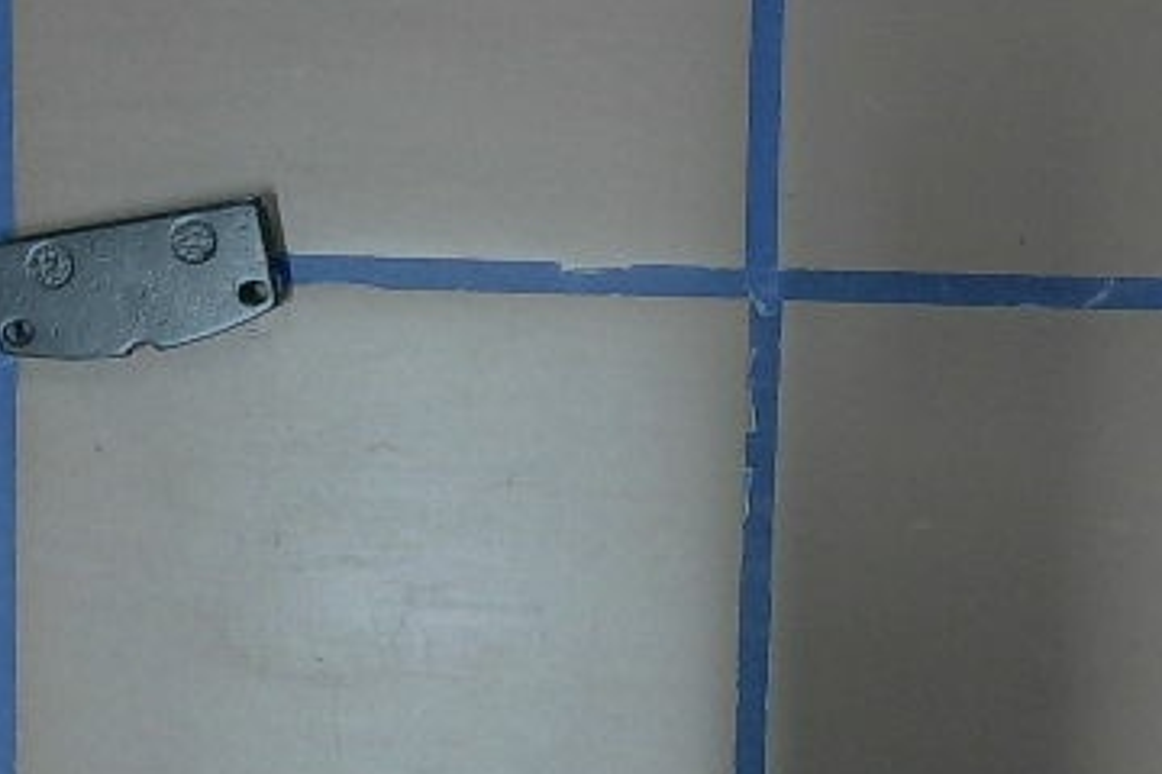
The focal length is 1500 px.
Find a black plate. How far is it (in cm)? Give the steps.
Location: (137, 291)
Edges: (126, 219), (148, 346)
Apparent size = sqrt((148 - 126)^2 + (346 - 219)^2) = 129 px
Actual size: about 3.9 cm
Depth = focal length * actual size / apparent size = 1500 * 3.9 / 129 = 45.3 cm
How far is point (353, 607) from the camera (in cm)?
47.5
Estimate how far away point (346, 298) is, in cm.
46.8
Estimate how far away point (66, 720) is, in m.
0.481
